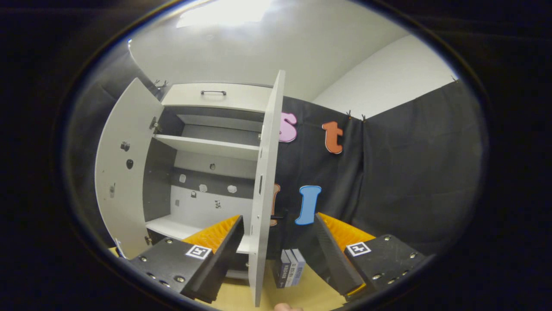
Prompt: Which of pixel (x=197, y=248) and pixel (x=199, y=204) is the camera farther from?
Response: The more distant is pixel (x=199, y=204).

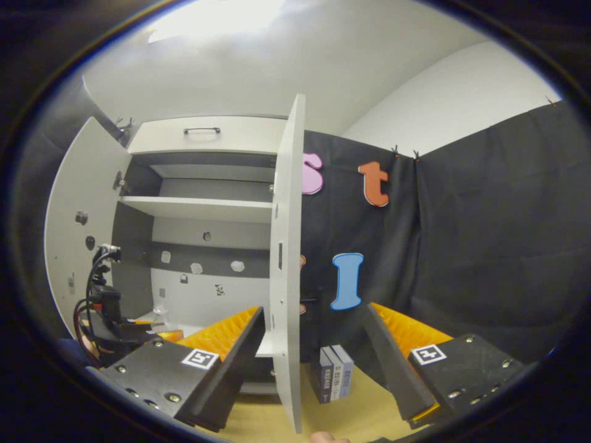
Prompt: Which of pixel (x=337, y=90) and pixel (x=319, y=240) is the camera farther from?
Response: The more distant is pixel (x=337, y=90).

